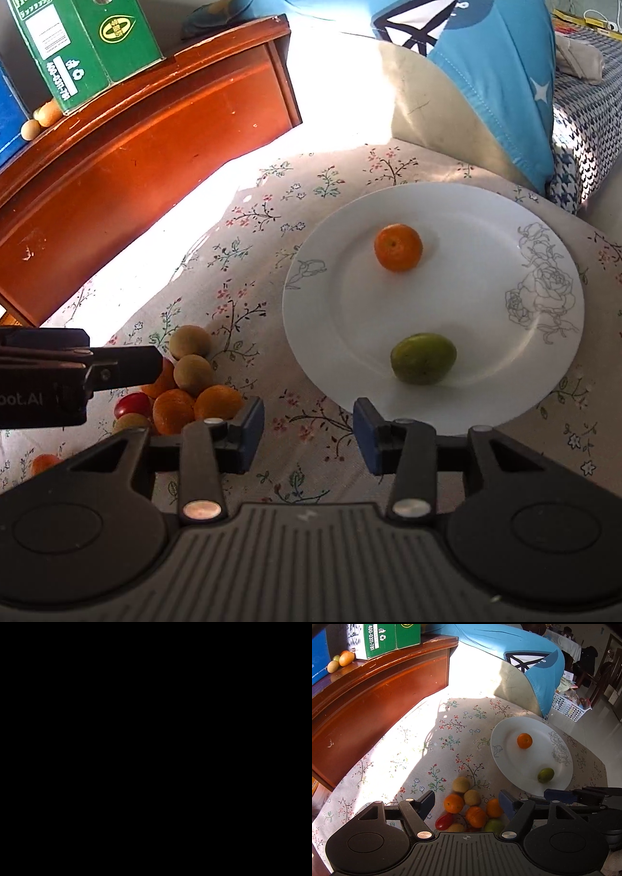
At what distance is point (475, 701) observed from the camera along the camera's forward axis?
1.216 feet

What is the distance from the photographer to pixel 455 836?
0.06 m

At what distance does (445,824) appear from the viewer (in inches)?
7.30

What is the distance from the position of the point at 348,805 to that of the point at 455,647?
1.547ft

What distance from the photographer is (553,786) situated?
24.0 centimetres

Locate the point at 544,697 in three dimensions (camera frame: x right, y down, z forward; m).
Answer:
(0.202, -0.158, 0.317)

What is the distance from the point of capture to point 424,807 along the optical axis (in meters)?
0.11

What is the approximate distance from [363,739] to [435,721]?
165mm

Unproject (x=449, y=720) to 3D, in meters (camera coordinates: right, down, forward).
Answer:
(-0.041, -0.086, 0.322)

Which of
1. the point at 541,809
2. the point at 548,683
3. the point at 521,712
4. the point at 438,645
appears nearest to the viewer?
the point at 541,809

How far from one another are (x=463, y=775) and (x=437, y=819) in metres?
0.09

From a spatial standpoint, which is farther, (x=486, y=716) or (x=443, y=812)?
(x=486, y=716)

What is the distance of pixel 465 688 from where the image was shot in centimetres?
40.2

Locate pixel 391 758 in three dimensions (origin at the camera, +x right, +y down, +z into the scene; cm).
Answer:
(-14.8, 0.1, 25.2)

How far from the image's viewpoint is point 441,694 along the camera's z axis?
380mm

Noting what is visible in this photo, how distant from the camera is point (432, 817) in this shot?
0.20 meters

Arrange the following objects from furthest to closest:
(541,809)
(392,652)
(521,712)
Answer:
(521,712) → (392,652) → (541,809)

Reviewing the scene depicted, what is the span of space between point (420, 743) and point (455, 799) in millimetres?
143

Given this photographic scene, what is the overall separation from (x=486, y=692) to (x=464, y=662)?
0.12 m

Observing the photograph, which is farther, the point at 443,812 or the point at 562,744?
the point at 562,744

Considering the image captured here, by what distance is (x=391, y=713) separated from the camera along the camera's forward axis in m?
0.28

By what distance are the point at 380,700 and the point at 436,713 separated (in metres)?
0.14

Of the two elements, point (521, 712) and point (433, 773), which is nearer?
point (433, 773)
